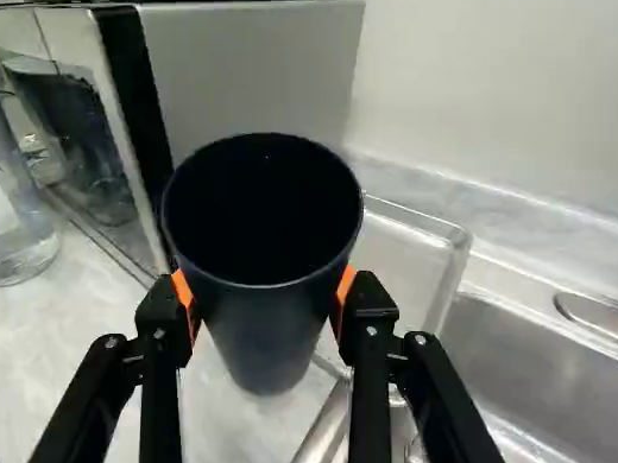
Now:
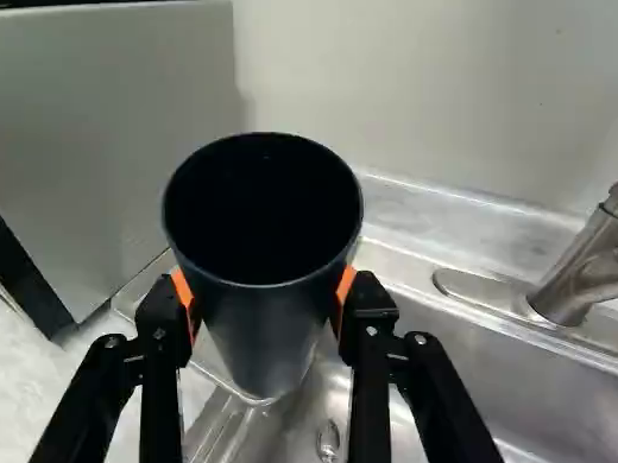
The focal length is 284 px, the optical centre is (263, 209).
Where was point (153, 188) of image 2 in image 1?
hidden
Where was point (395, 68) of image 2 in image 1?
[533, 74]
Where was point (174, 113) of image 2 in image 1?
[303, 109]
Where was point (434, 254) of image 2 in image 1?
[553, 276]
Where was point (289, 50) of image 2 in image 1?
[409, 51]
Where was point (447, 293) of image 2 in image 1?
[572, 319]
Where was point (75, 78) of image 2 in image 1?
[248, 71]
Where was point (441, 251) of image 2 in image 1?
[561, 273]
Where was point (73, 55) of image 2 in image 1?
[251, 48]
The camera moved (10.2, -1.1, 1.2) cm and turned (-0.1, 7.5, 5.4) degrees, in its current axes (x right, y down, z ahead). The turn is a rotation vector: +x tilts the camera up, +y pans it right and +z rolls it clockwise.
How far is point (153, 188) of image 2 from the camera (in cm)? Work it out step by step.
Same point in image 1: hidden, so can't triangulate
Depth by eye ≈ 35.8 cm
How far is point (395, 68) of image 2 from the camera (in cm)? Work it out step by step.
Same point in image 1: (533, 74)
Lens distortion: too large to triangulate
Depth by eye ≈ 38.7 cm
